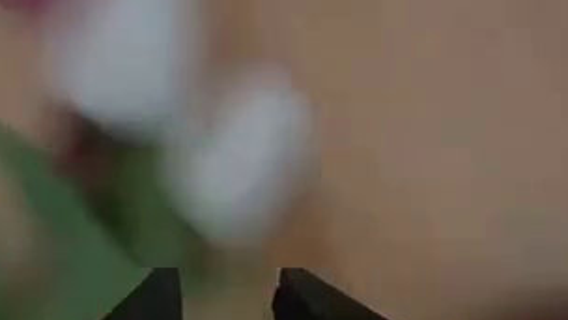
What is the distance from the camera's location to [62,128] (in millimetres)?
187

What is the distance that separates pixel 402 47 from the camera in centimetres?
18.9

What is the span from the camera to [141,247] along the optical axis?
18.3 centimetres

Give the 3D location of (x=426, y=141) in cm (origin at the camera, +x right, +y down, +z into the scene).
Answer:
(4.0, -0.5, 18.6)

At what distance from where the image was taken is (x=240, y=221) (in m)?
0.184

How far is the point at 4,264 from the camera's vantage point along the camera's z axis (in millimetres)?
183

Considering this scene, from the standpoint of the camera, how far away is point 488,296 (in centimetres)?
18.2

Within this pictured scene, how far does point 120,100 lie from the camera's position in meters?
0.187

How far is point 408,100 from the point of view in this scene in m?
0.188

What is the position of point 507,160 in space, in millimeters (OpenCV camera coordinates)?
(62, 0, 186)

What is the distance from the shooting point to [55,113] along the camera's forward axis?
0.614ft

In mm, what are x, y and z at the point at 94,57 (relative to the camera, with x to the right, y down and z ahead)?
(-61, -33, 189)

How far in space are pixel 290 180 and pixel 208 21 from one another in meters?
0.056

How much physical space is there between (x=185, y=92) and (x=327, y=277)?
0.232 feet

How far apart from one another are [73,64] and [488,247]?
137mm

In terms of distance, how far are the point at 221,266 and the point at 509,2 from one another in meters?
0.113

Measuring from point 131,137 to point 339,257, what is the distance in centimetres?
7.3

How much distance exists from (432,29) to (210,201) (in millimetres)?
83
